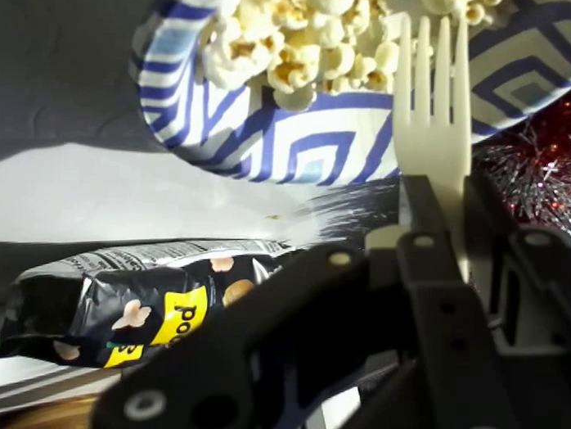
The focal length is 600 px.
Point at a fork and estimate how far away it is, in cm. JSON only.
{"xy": [431, 133], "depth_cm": 17.1}
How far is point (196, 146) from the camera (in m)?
0.18
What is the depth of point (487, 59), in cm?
21.1
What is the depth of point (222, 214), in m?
0.34
